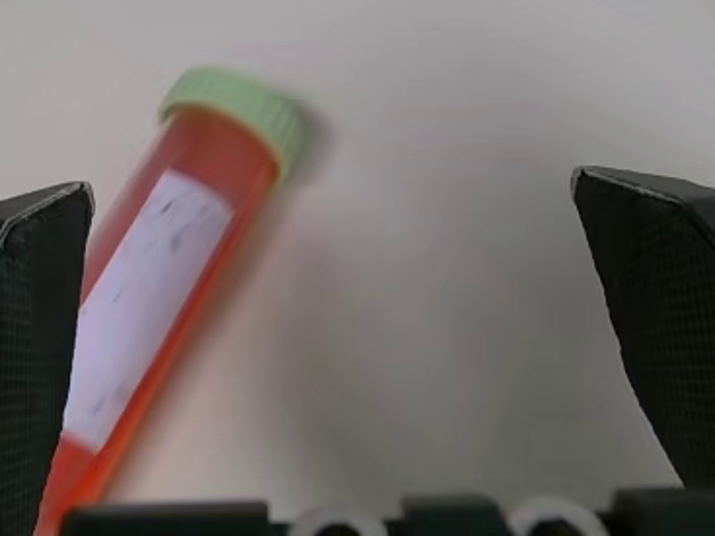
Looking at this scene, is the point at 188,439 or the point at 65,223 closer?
the point at 65,223

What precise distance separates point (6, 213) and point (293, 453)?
3.76 inches

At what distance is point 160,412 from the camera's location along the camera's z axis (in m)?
0.16

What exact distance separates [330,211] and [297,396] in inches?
1.78

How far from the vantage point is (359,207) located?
0.605 ft

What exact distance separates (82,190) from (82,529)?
5.8 cm

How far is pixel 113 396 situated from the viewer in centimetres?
14.5

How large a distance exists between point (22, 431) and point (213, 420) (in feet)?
0.30

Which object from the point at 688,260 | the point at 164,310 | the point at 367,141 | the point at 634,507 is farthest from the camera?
the point at 367,141

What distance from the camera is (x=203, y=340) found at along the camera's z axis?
169 millimetres

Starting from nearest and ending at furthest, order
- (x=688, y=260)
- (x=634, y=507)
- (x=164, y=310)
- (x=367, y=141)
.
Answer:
(x=634, y=507)
(x=688, y=260)
(x=164, y=310)
(x=367, y=141)

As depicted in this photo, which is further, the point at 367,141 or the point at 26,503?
the point at 367,141

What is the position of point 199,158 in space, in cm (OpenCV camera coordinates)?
(-3.5, -2.4, 16.5)

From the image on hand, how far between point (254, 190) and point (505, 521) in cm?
12.0

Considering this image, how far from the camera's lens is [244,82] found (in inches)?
6.89

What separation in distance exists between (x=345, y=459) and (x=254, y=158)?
2.62 inches

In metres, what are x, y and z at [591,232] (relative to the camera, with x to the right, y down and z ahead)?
(0.030, -0.005, 0.104)

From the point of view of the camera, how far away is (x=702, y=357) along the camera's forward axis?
79 millimetres

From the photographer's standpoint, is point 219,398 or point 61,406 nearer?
point 61,406

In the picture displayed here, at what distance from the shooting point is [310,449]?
0.527 ft

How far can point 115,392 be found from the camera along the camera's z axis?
14.5 centimetres

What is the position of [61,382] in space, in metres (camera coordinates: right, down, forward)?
(-0.033, 0.013, 0.085)

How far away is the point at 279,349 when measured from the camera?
169 mm
